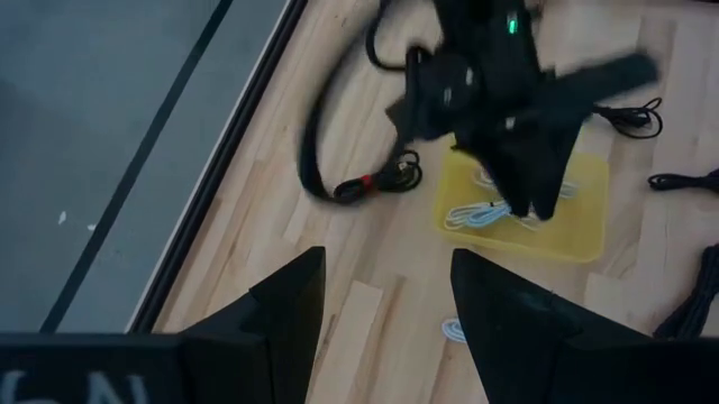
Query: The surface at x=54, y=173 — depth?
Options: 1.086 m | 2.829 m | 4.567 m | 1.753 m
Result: 1.753 m
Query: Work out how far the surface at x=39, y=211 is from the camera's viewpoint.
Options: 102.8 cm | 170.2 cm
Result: 170.2 cm
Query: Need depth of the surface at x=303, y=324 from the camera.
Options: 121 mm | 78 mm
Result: 78 mm
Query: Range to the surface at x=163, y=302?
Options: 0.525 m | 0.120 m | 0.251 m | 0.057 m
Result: 0.525 m
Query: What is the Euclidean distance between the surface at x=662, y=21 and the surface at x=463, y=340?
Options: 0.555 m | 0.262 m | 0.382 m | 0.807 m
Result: 0.555 m
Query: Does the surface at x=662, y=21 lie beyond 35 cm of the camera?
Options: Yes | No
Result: Yes
